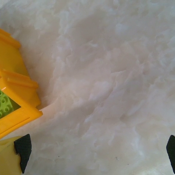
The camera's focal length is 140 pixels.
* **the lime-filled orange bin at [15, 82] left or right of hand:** Left
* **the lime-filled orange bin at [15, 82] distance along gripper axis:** 11 cm
